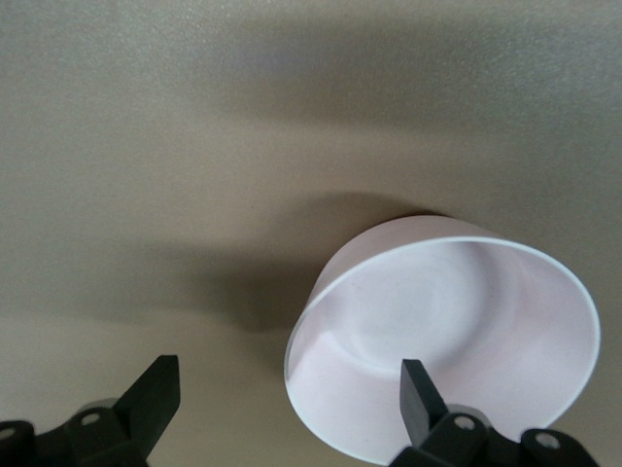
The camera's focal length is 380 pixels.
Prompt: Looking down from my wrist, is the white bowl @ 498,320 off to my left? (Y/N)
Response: N

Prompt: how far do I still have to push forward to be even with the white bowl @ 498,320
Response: Estimated 0.9 in.

